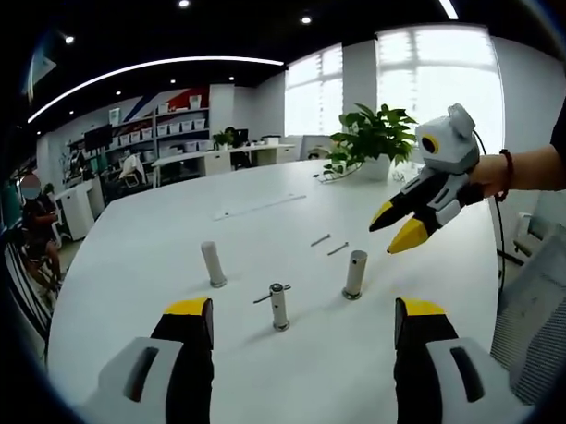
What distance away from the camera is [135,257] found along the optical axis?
1.023 ft

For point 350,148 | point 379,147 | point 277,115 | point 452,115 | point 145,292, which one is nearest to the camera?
point 452,115

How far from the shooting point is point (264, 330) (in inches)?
7.42

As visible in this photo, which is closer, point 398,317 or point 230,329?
point 398,317

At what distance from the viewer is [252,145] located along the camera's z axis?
11.973ft

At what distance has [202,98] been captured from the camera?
4472 millimetres

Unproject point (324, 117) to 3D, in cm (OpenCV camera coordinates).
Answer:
(72.6, -173.8, 324.9)

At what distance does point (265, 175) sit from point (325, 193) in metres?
0.386

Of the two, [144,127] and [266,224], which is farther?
[144,127]

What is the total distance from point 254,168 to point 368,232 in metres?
0.863

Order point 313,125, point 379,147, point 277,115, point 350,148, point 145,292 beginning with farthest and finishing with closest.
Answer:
point 277,115 → point 313,125 → point 350,148 → point 379,147 → point 145,292

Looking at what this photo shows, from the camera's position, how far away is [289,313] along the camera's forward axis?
0.210m

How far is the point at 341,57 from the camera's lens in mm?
2384

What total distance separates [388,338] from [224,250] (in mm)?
294

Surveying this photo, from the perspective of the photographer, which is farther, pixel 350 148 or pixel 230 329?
pixel 350 148

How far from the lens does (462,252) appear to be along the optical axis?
26.8 centimetres

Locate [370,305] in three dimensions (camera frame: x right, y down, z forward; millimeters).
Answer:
(108, 118, 208)

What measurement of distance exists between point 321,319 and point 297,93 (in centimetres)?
442.6

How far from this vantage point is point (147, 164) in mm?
3859

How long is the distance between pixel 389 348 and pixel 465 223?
0.497 metres

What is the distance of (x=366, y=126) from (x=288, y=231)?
646mm

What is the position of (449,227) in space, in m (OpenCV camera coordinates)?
(0.429, 0.040, 0.370)

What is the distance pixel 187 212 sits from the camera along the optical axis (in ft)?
1.723
